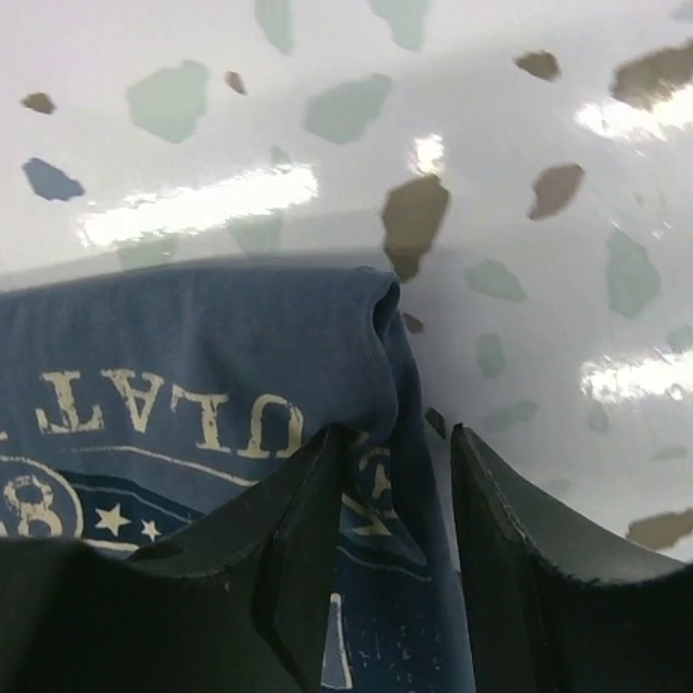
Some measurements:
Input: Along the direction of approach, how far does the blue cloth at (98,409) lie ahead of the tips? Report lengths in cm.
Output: 0.7
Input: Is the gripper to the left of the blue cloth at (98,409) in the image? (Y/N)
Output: N
